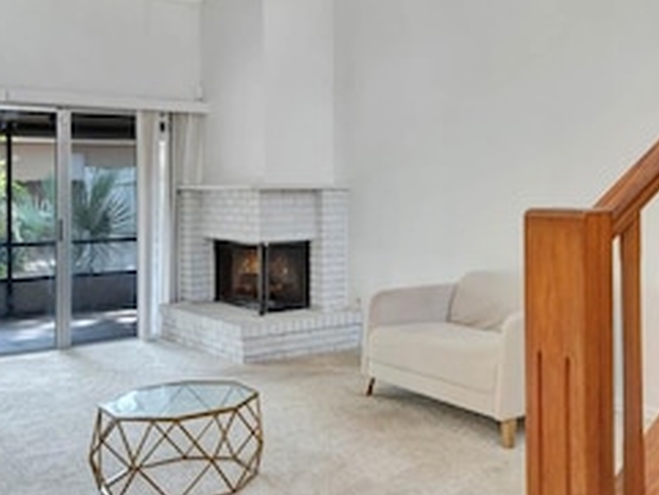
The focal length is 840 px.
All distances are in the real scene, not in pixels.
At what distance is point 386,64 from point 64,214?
280 centimetres

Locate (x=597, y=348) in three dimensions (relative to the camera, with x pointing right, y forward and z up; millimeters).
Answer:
(466, 1417, -176)

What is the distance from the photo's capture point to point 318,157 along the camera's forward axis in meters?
6.78

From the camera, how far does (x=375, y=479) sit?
374cm

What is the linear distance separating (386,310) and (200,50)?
3.55 meters

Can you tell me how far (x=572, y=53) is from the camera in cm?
455

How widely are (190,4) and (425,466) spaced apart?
16.4 feet

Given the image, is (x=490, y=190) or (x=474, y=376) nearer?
(x=474, y=376)

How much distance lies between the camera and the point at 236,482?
3805 millimetres

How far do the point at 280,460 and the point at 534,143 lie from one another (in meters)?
2.26

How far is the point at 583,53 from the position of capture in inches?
176

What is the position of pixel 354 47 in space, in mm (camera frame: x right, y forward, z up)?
(214, 6536, 1561)

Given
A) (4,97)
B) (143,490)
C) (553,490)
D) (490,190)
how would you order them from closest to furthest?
(553,490), (143,490), (490,190), (4,97)

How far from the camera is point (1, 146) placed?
22.6 feet

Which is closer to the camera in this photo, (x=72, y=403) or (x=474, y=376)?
(x=474, y=376)

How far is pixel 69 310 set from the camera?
7070 mm

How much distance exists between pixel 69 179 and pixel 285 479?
401 centimetres

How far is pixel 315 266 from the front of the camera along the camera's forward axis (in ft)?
22.0

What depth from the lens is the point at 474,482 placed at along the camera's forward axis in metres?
3.63

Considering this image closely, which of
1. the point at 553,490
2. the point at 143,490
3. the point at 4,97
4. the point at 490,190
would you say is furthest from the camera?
the point at 4,97

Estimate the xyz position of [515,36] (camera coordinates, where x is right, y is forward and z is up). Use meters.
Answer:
(1.14, 4.94, 1.29)

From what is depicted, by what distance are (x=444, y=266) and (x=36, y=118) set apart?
342 centimetres
